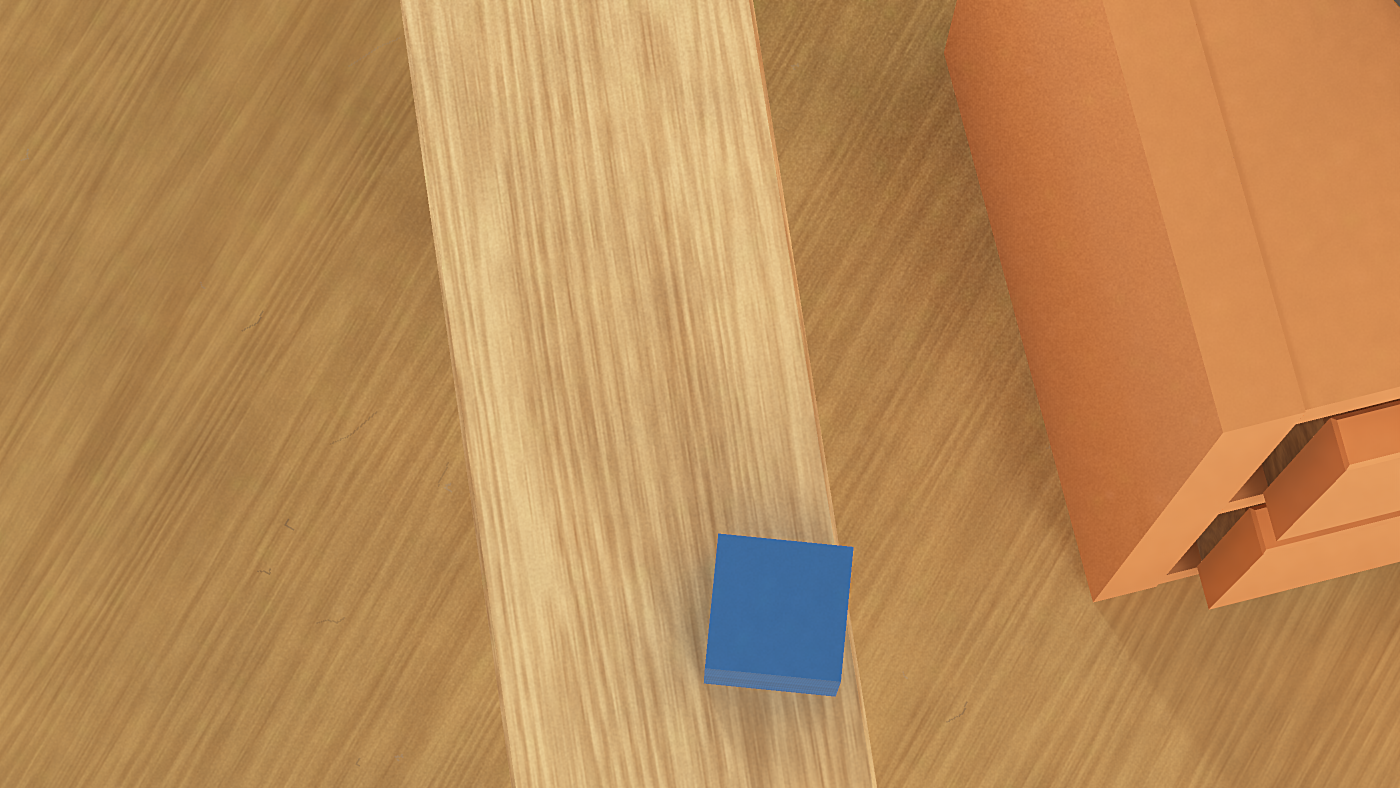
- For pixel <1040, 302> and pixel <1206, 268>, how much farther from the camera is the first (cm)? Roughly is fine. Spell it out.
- Twenty-two centimetres.
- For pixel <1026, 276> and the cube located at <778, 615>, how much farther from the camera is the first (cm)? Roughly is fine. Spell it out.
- Twenty centimetres.
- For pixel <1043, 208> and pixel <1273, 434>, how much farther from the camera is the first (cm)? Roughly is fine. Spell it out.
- Fifteen centimetres.
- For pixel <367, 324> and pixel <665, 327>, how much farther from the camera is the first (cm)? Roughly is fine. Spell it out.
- Twenty centimetres.
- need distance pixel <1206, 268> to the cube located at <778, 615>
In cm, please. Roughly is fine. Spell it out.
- Twelve centimetres.
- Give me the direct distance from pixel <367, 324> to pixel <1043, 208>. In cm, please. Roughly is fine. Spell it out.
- Twenty-one centimetres.
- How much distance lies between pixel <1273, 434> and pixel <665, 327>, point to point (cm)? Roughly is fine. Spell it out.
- Fourteen centimetres.
